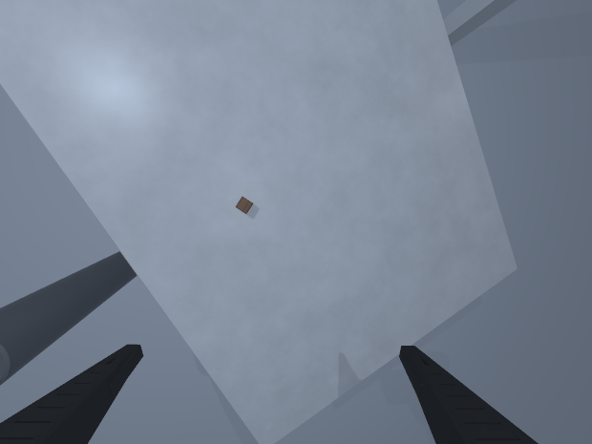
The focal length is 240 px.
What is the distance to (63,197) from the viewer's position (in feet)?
3.428

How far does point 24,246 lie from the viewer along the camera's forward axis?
103.2 cm

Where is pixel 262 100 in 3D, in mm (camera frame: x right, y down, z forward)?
(-51, -183, 362)

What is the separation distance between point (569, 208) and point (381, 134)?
2375 millimetres

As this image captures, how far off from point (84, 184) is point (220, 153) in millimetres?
181

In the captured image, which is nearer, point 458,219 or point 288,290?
point 288,290

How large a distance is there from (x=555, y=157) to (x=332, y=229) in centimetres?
226.7

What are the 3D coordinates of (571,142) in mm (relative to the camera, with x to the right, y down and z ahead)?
(2017, -576, 1715)

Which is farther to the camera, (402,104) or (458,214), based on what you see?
(458,214)

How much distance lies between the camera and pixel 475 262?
0.495 metres

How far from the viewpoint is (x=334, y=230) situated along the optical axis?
0.413m

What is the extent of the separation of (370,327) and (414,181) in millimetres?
288

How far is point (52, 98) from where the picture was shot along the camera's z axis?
11.99 inches

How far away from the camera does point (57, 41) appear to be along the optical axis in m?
0.300

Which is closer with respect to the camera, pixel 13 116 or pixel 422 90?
pixel 422 90

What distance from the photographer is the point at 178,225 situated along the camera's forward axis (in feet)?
1.163

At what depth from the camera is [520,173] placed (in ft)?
5.362

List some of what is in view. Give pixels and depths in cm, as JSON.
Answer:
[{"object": "block", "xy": [243, 204], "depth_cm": 35.4}]
